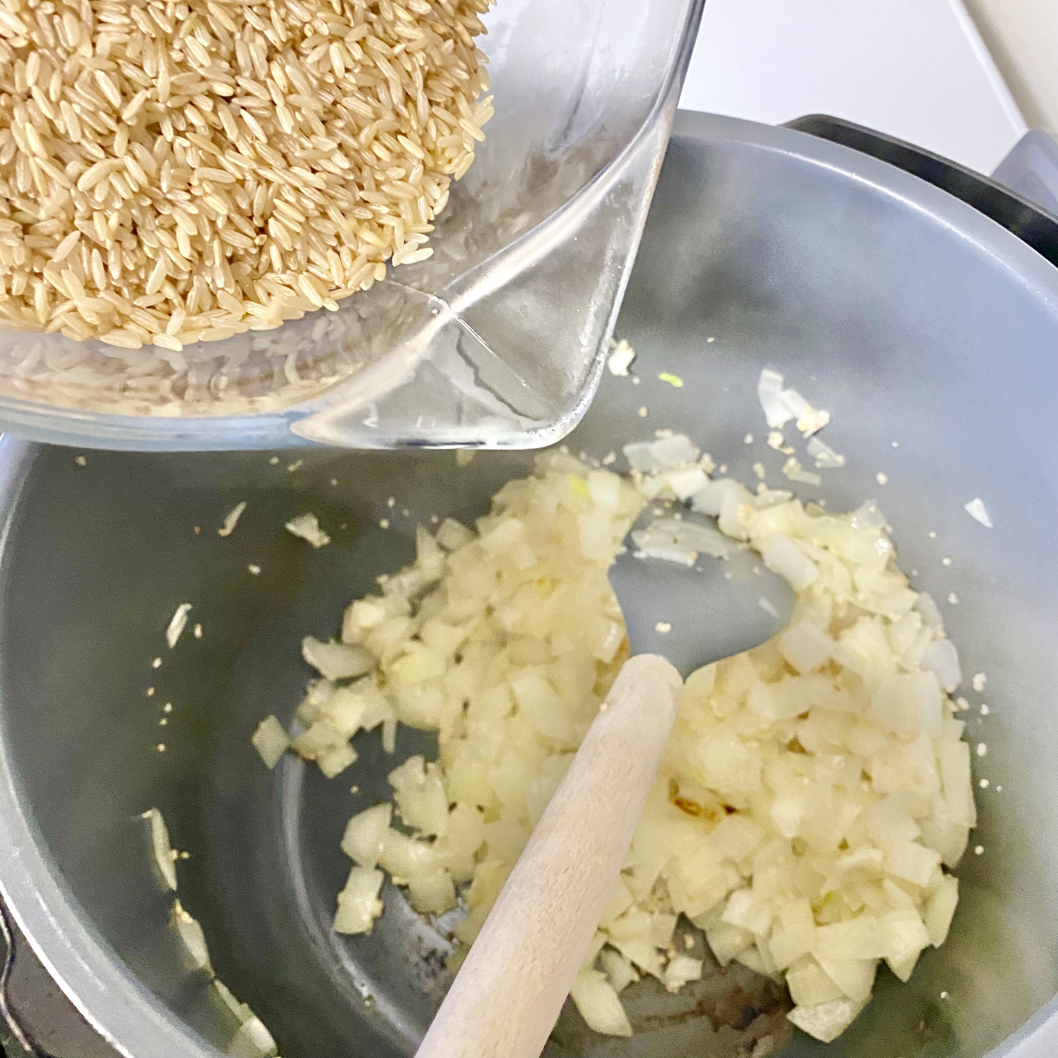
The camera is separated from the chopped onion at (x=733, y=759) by 0.327 m.
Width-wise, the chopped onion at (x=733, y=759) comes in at 0.175 m.
